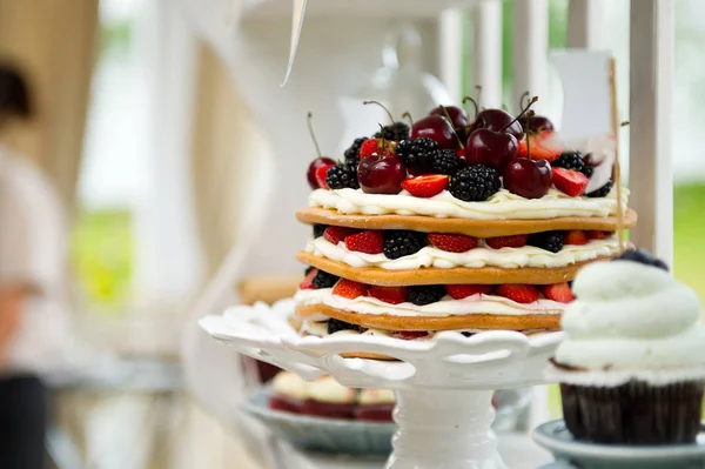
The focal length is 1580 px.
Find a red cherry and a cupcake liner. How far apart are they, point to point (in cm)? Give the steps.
Red cherry: at (528, 178), depth ~ 76.5 cm
Cupcake liner: at (633, 413), depth ~ 64.9 cm
Gap across the image ~ 10.5 cm
Depth gap = 76.5 - 64.9 = 11.6 cm
Total distance = sqrt(gap across the image**2 + depth gap**2) = sqrt(10.5**2 + 11.6**2) = 15.6 cm
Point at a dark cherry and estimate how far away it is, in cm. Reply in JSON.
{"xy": [490, 148], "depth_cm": 77.4}
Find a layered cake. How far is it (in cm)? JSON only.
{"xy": [451, 229], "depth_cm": 76.9}
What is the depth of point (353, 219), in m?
0.80
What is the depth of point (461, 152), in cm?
80.7
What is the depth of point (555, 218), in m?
0.77
